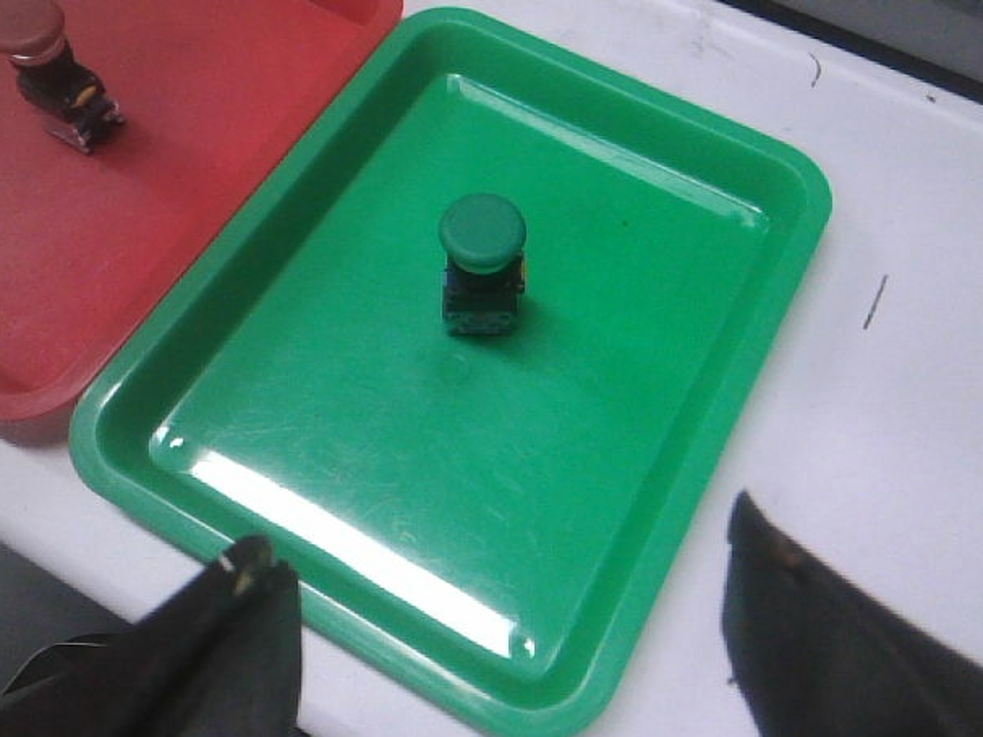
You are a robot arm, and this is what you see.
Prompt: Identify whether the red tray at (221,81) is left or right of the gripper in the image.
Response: I'm going with left.

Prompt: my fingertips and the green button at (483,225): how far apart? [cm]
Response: Roughly 24.2 cm.

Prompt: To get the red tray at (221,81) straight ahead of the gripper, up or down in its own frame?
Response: Shift up.

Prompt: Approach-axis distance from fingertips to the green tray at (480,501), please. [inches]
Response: About 8.8 in along the axis.

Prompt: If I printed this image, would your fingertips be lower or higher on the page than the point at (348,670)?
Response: The fingertips are higher in the image.

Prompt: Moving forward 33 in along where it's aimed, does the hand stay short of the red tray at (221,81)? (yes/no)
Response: no

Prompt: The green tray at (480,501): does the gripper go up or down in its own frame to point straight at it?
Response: You'd move down.

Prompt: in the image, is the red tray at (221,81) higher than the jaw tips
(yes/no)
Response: Yes.

